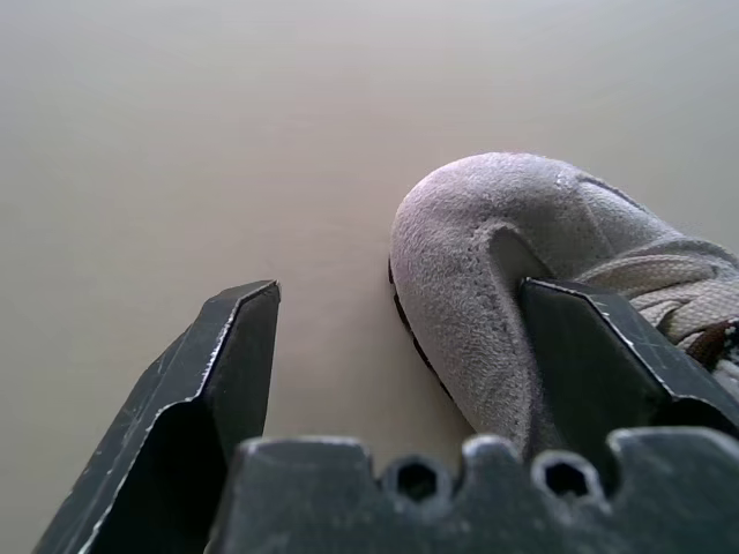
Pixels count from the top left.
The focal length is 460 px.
sensor-to-point [558, 346] distance ... 8.5 cm
sensor-to-point [471, 191] distance ... 10.5 cm
point [464, 293] z distance from camera ... 9.9 cm
estimated depth of point [574, 174] ... 11.0 cm
point [471, 191] ↔ point [574, 174] distance ... 2.7 cm
point [522, 217] distance from lens ... 10.6 cm
point [401, 357] z-depth ... 12.2 cm
camera-to-point [546, 238] distance ... 10.7 cm
